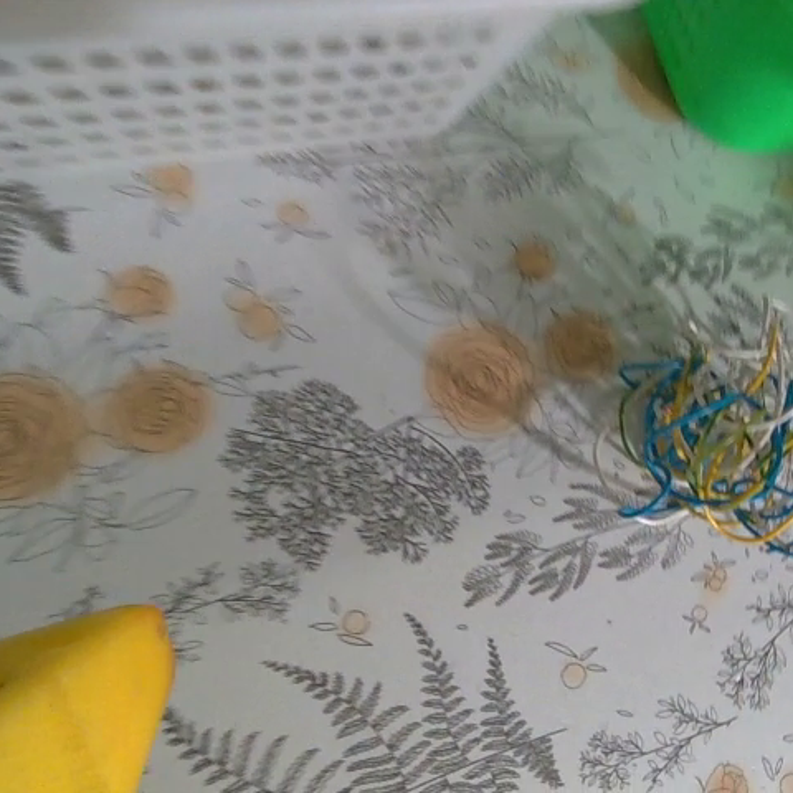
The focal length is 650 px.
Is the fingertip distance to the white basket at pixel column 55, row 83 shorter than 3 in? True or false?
false

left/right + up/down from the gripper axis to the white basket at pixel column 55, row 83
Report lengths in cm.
It's 10.0 cm to the left and 7.3 cm up in the gripper's frame.

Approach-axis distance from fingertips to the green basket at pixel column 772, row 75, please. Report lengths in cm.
19.2 cm in the pointing direction.

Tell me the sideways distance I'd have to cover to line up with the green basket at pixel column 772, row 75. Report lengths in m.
It comes to 0.105 m to the right.

